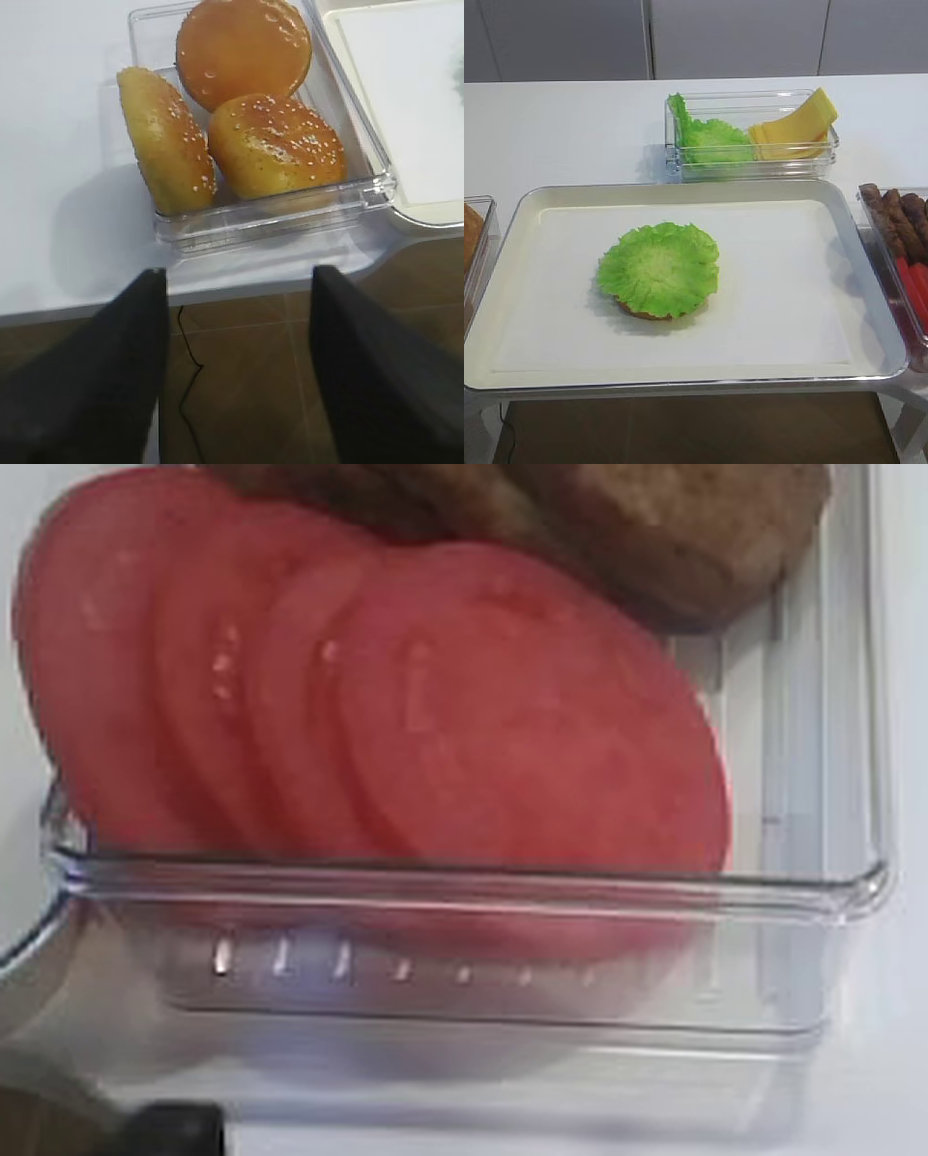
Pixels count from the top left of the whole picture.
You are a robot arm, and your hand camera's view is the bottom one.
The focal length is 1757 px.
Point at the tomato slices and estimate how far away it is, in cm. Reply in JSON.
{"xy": [369, 714], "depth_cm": 28.7}
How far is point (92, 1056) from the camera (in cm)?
30.6
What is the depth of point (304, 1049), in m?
0.307
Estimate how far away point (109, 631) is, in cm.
28.5
